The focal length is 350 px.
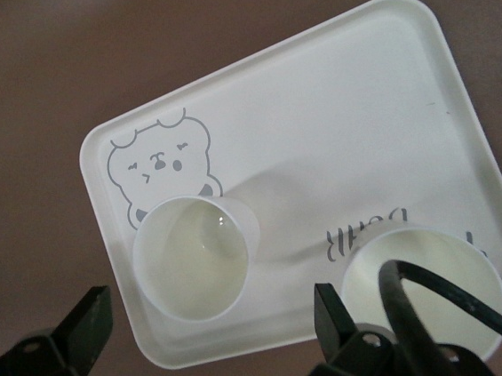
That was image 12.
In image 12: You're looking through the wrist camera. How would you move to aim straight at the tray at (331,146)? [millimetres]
Roughly 86mm right and 61mm up.
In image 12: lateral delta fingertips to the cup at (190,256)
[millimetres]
Around 24mm left.
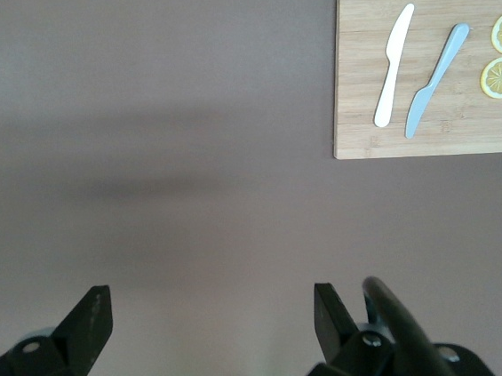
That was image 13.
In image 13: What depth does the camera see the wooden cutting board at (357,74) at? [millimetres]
Estimated at 496mm.
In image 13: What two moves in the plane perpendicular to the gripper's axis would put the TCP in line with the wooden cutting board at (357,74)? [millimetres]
Adjust 192mm right and 150mm up.
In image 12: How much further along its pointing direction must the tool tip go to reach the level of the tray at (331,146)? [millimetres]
Looks like 107mm.
